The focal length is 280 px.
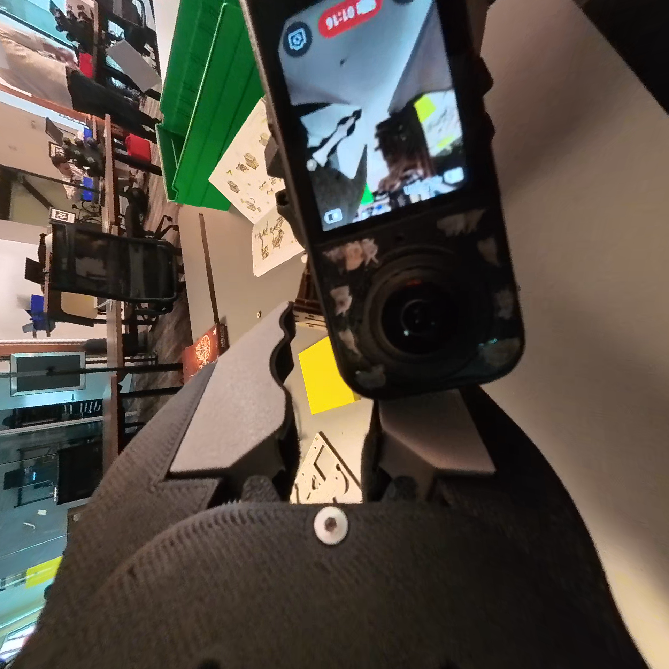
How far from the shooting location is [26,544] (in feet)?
13.52

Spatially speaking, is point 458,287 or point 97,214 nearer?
point 458,287

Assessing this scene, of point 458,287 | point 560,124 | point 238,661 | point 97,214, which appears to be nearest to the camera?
point 238,661

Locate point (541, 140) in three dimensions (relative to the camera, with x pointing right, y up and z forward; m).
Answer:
(0.132, 0.124, 0.179)

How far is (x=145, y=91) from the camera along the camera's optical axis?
3.41m

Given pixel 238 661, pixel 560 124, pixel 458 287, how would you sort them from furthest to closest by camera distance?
pixel 560 124 > pixel 458 287 > pixel 238 661

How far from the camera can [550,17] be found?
17.6 centimetres

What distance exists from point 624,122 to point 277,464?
240mm

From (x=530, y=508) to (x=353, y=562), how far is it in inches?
1.50

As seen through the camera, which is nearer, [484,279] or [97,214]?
[484,279]

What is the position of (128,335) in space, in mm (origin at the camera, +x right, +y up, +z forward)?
(-1550, -9, 2112)

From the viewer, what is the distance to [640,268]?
0.484ft

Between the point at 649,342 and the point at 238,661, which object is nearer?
the point at 238,661

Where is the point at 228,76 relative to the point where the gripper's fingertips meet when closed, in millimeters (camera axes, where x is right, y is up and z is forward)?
(-135, 311, 203)

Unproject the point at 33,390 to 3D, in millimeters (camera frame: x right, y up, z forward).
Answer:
(-1718, -317, 1601)

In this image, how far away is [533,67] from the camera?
18.2cm

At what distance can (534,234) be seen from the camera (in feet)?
0.59

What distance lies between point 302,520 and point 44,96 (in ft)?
16.90

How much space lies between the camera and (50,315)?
204.2cm

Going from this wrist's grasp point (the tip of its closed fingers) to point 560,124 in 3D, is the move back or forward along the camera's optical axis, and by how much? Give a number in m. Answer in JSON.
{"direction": "forward", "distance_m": 0.020}

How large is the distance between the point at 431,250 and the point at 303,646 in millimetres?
67

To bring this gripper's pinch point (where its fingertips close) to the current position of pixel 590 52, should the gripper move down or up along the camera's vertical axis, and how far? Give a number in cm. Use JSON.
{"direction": "up", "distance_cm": 14.8}

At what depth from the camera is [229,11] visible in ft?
1.00

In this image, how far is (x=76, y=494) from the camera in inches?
93.22

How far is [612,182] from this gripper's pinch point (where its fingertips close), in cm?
16.8

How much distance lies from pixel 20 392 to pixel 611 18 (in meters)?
2.43

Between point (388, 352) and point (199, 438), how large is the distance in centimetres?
5.1
